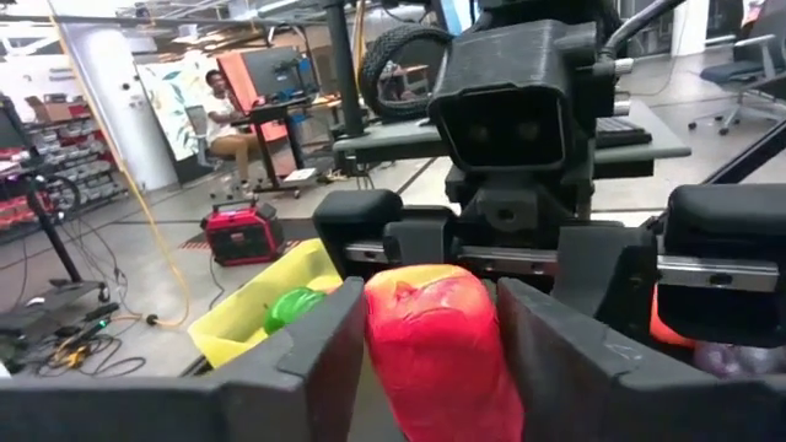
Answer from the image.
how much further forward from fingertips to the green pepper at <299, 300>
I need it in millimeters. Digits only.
323
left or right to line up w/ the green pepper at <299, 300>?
left
